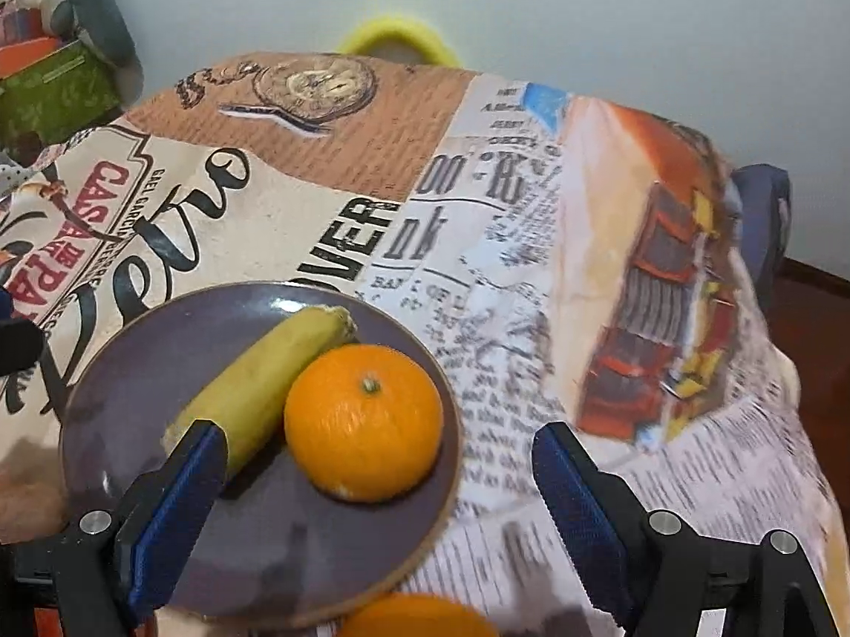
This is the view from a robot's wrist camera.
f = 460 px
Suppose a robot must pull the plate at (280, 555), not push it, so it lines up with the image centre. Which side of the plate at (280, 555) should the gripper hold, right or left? Right
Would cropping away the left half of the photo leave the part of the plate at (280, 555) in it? No
